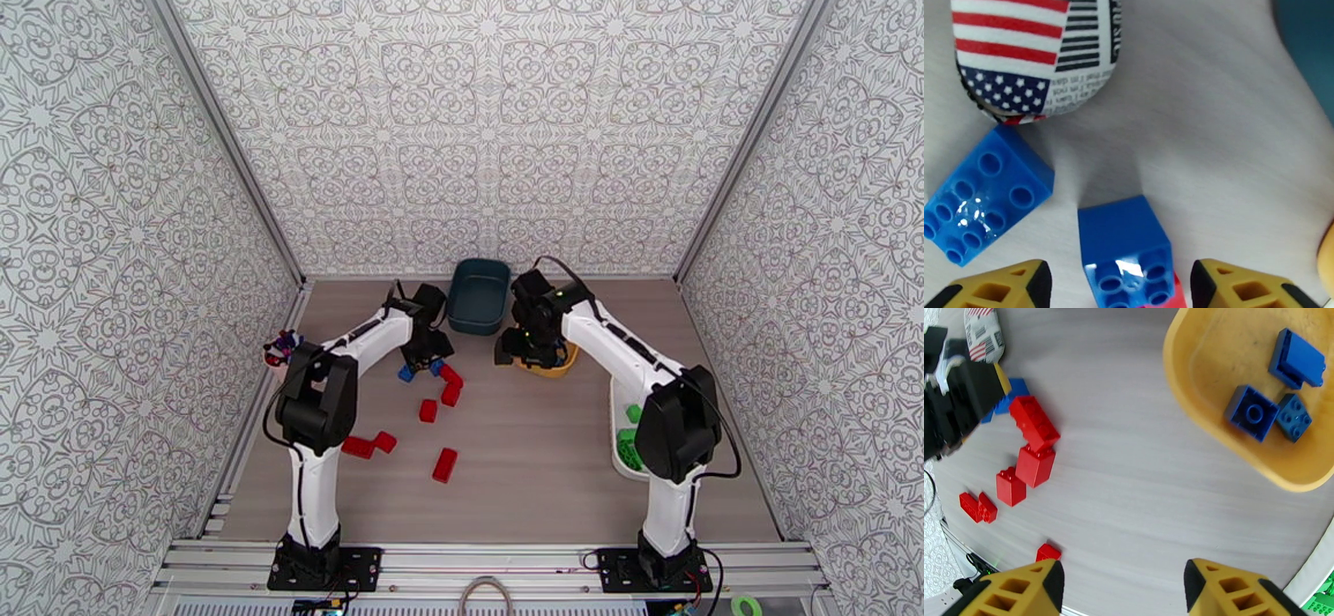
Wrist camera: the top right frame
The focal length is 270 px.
Query: in my own camera frame should I move up or down so I'm pointing straight at the striped packet near (1036, 33)
Use a full sentence.
Result: Going by the hand-eye camera, the hand must shift toward the striped packet near (1036, 33) up.
Query: Find which of the larger blue lego near (985, 193) and the small blue lego near (1125, 247) is closer to the robot's fingertips. Use a full sentence.
Result: The fingertips lie closer to one of the larger blue lego near (985, 193) and the small blue lego near (1125, 247): the small blue lego.
Query: Is the striped packet near (1036, 33) leftwards compared to the claw?
Result: yes
